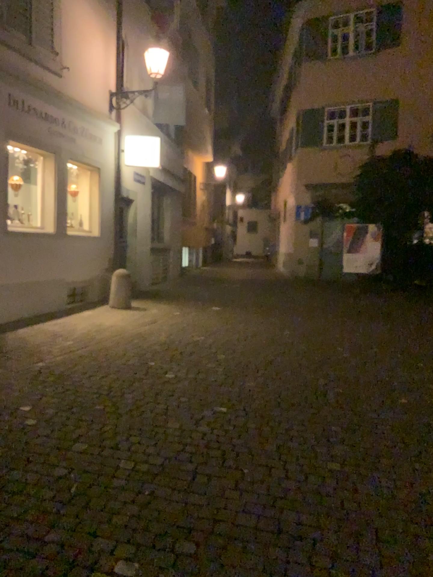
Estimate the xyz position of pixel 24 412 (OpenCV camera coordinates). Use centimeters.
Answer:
(-145, 99, 367)

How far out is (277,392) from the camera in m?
4.54

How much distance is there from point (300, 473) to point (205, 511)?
759mm

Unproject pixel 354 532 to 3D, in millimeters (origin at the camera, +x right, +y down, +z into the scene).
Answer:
(724, 1306, 2531)

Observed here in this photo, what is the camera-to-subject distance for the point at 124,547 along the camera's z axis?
2289 mm

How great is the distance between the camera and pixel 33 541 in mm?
2281

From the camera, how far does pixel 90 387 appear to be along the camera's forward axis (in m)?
4.27

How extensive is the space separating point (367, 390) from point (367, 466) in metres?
1.67

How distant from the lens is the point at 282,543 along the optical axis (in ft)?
7.86

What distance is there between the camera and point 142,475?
2.92 metres

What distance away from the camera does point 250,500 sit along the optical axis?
9.00 ft

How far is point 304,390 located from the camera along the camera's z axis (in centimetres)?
467

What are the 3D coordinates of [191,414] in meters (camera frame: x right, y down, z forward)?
(-0.19, 1.06, 3.87)

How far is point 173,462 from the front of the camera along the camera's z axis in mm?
3105

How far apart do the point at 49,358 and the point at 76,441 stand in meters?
1.85
